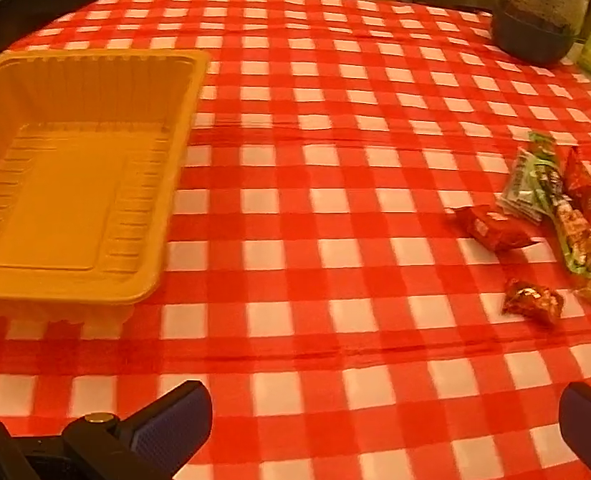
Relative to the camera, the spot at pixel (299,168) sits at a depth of 45.6 cm.
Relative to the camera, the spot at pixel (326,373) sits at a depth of 32.1 cm.
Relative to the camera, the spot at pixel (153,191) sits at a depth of 42.3 cm.
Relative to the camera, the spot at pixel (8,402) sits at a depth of 28.6 cm.
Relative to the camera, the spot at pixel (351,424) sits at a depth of 29.8 cm.
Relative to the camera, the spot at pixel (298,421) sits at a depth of 29.8 cm.
